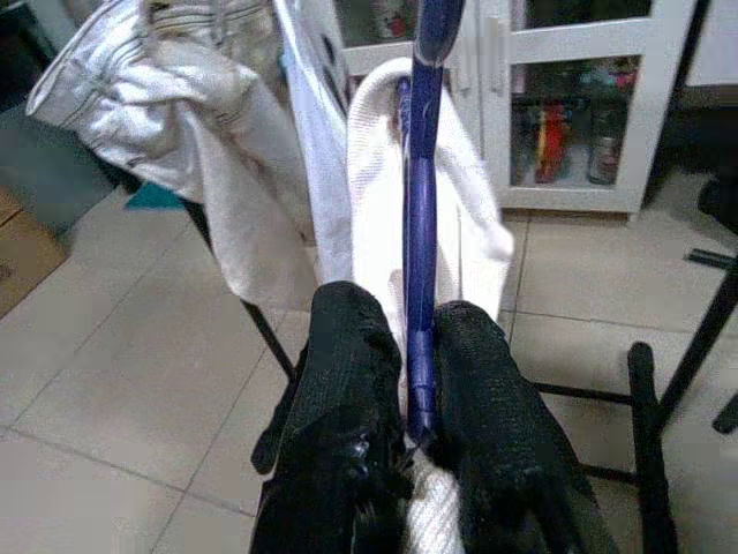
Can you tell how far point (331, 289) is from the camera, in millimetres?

94 millimetres

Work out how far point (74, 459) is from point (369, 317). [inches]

47.5 inches

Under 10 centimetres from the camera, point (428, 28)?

yes

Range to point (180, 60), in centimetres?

35.4 centimetres

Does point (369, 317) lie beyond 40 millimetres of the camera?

yes

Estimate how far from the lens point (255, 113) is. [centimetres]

41.1 centimetres

